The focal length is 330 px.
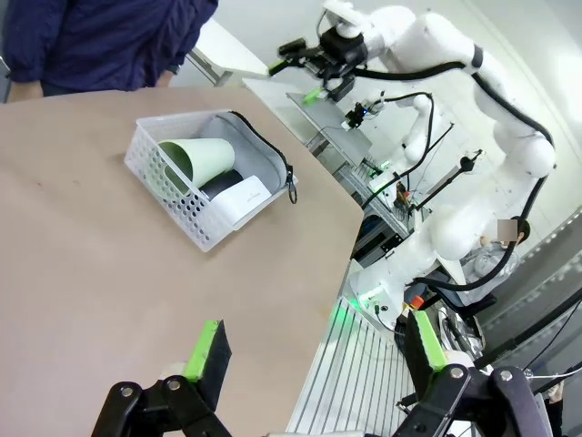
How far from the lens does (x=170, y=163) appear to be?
1.361ft

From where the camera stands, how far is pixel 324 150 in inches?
86.30

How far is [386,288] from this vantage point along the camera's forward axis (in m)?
0.91

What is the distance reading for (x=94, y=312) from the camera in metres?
0.29

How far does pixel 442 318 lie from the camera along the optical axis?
3.464 ft

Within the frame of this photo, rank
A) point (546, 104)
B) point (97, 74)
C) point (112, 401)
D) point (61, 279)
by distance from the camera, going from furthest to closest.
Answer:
point (546, 104) → point (97, 74) → point (61, 279) → point (112, 401)

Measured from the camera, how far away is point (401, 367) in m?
0.89

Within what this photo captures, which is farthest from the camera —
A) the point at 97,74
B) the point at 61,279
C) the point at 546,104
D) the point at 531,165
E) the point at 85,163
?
the point at 546,104

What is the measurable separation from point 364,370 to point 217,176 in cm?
58.6

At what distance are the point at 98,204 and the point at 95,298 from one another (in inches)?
5.33

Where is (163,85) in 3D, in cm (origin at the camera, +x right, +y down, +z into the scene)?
(-30.6, -33.1, 70.3)

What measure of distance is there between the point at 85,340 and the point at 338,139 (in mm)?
1786

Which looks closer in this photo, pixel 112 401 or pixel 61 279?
pixel 112 401

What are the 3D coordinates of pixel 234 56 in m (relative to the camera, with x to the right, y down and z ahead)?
(-0.245, -0.717, 1.286)

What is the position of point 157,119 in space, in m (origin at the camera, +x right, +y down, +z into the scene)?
(-0.209, -0.163, 0.472)

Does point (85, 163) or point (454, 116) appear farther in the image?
point (454, 116)

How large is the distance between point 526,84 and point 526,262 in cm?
179.7

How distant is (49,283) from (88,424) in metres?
0.15

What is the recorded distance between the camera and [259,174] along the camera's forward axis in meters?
0.62

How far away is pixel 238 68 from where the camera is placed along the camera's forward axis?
1196 millimetres

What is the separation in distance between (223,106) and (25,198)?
63.8cm

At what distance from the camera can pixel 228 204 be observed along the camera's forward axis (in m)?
0.46
